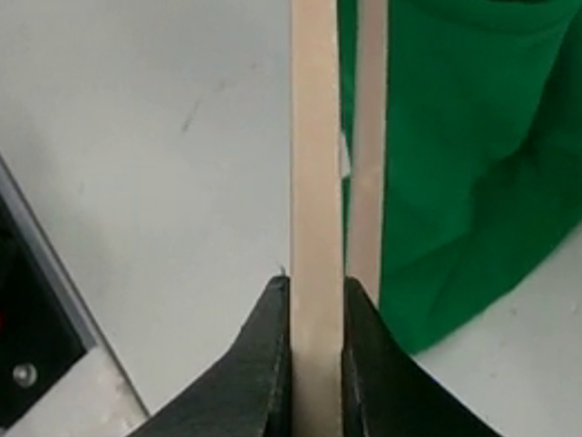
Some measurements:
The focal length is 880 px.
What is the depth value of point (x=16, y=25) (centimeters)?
63.8 cm
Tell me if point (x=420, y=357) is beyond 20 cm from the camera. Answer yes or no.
Yes
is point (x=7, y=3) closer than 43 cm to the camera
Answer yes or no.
No
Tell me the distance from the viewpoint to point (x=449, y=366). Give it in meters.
0.433 m
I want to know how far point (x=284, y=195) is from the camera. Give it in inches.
19.7 in
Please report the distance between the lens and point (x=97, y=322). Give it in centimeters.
53.2 cm
